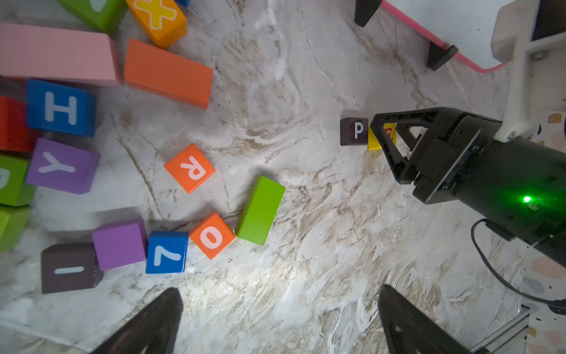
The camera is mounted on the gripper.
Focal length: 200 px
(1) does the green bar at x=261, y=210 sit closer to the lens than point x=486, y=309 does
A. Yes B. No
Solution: A.
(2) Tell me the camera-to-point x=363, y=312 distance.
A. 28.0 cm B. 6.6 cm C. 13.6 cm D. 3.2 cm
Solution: A.
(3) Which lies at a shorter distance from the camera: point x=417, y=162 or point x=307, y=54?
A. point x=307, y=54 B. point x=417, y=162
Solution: B.
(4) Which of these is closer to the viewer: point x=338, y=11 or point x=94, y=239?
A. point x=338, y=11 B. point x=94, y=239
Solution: B.
